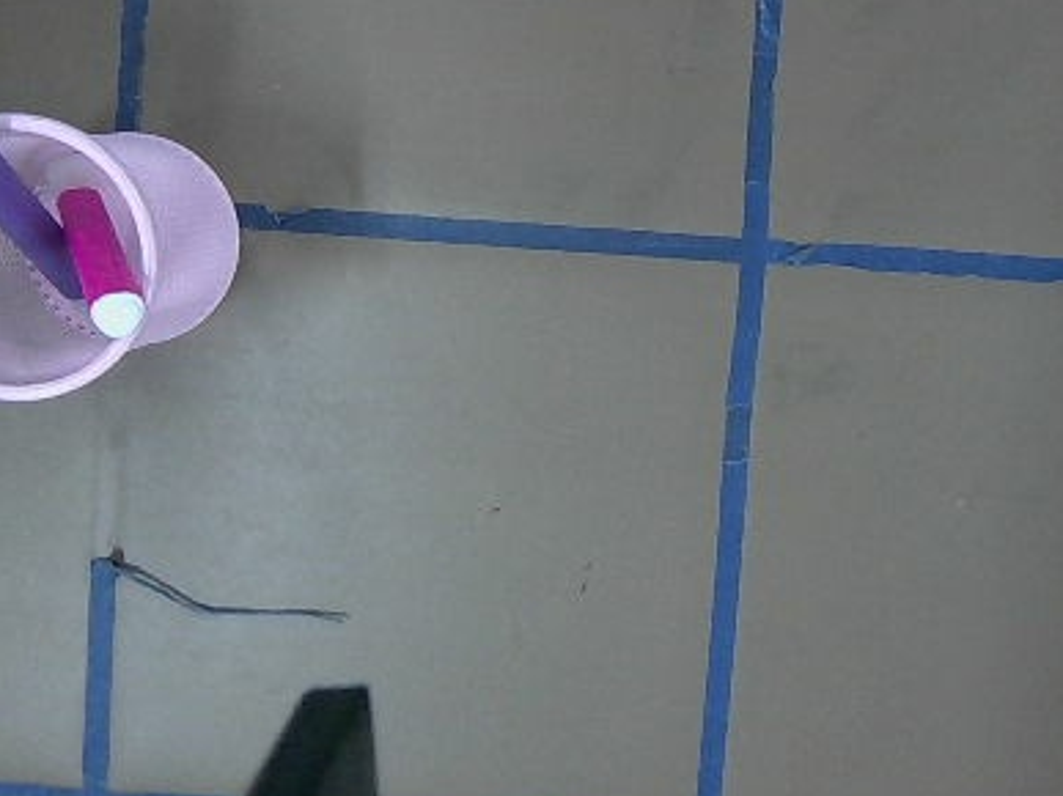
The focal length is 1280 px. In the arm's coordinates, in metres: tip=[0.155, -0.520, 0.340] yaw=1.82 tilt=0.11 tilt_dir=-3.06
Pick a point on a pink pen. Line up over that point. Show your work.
Pink pen: at (108, 278)
Going straight down, the gripper lands at: (677, 396)
Error right in the picture ≈ -0.179 m
Error up in the picture ≈ 0.053 m
Picture right, in the arm's axes = (cos(yaw), sin(yaw)) = (cos(1.82), sin(1.82)) = (-0.247, 0.969)
Picture up, in the arm's axes = (-sin(yaw), cos(yaw)) = (-0.969, -0.247)
Move = error right × picture right + error up × picture up = -0.179 × (-0.247, 0.969) + 0.053 × (-0.969, -0.247) = (-0.007, -0.187) m
Target = tip + move = (0.155, -0.520) + (-0.007, -0.187) = (0.148, -0.707) m
Distance to move = √((-0.007)² + (-0.187)²) = 0.187 m
Lined up to begin with (within 0.02 m)? 0.187 ≥ 0.02, so no
